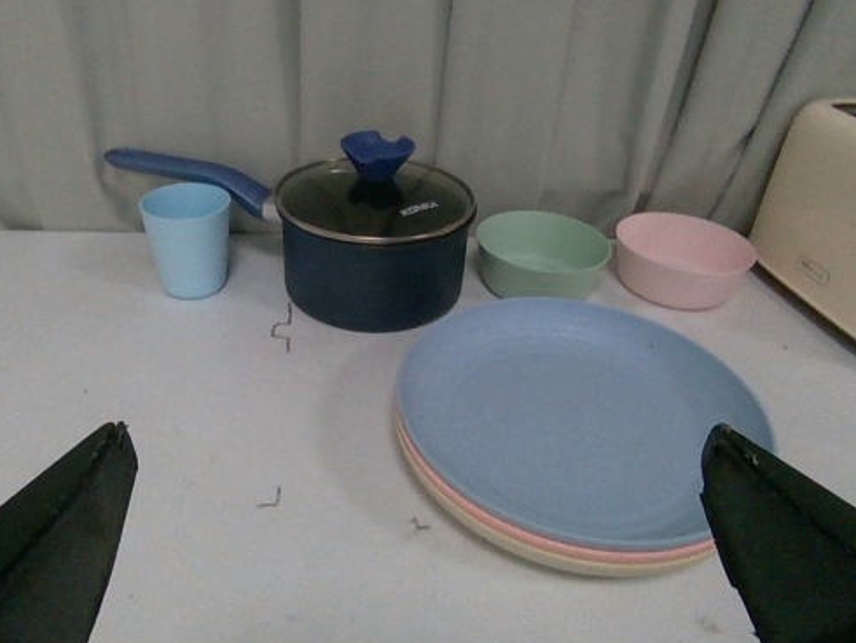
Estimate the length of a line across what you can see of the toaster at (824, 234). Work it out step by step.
Physical size ≈ 18.8 cm
Edges: (824, 102), (824, 317)
Size in the image = 317 - 102 = 215 px
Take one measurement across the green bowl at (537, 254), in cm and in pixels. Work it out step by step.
Physical size ≈ 11.2 cm
Edges: (480, 253), (609, 256)
Size in the image = √((609 - 480)² + (256 - 253)²) = 129 px
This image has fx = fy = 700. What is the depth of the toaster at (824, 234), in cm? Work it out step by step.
Distance = focal length × physical size / size in the image = 700 × 18.8 / 215 = 61.2 cm
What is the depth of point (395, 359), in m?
0.55
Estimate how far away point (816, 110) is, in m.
0.61
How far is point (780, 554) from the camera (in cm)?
8.4
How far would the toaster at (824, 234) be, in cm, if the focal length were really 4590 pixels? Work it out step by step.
Distance = focal length × physical size / size in the image = 4590 × 18.8 / 215 = 401.4 cm
